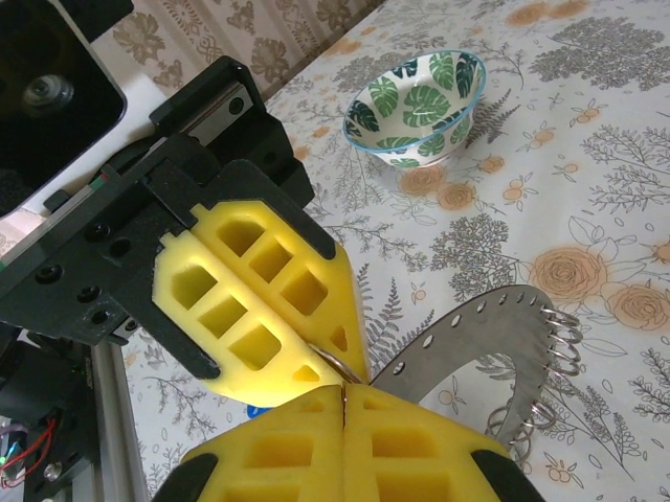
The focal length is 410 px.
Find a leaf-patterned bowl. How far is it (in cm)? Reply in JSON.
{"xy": [410, 117], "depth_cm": 38.7}
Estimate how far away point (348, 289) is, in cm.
11.2
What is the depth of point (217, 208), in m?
0.113
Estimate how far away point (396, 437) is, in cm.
7.1
